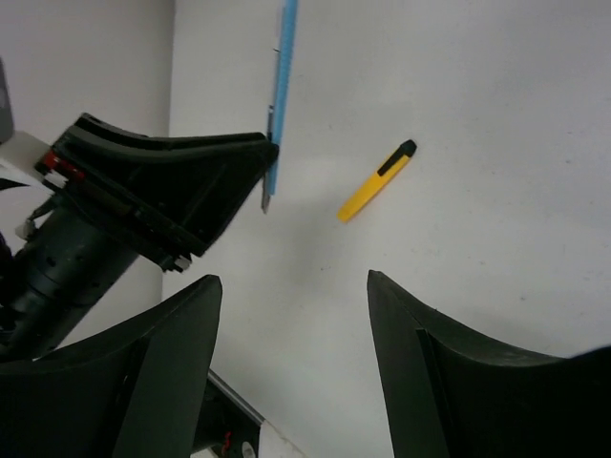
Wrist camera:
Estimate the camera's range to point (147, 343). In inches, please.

3.2 inches

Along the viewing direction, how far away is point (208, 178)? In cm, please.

23.7 centimeters

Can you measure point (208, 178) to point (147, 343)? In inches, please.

6.6 inches

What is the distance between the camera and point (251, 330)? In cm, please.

50.3 centimeters

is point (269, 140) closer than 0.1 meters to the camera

no

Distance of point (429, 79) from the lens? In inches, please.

11.7 inches

